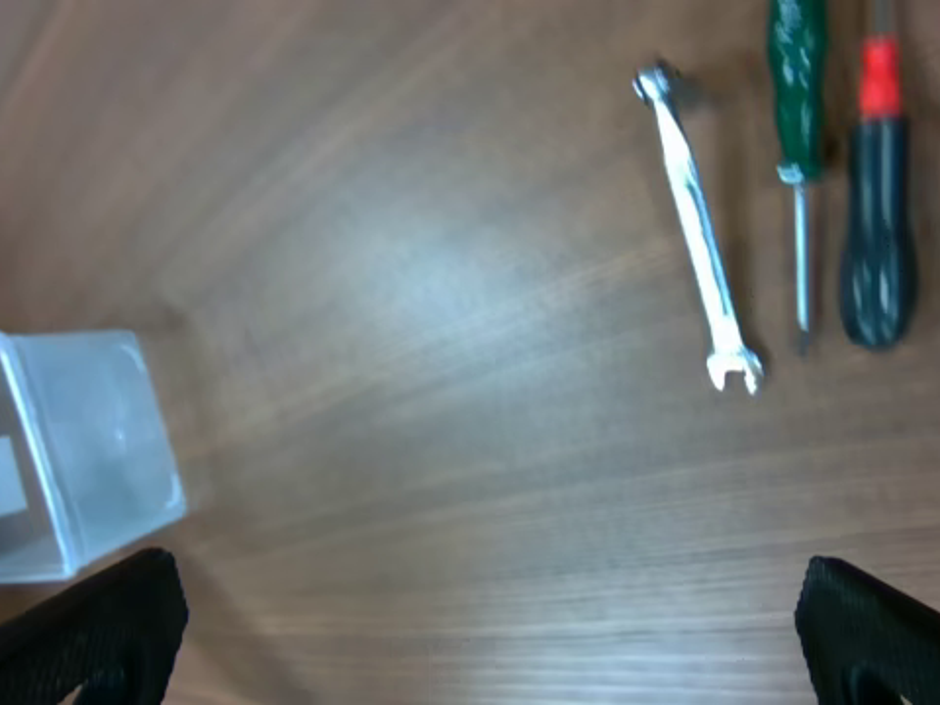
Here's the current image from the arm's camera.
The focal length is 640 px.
Query: Is the screwdriver located at [798, 128] still farther away than 300 millimeters along the line the tool tip is pointing?
a: No b: Yes
Result: a: No
Query: Please report the up or down distance, in the wrist camera image, between the gripper's pointing line and the screwdriver located at [798, 128].
a: up 50 millimeters b: down 50 millimeters
Result: a: up 50 millimeters
Query: hmm, the screwdriver located at [798, 128]... left of my hand or right?
a: right b: left
Result: a: right
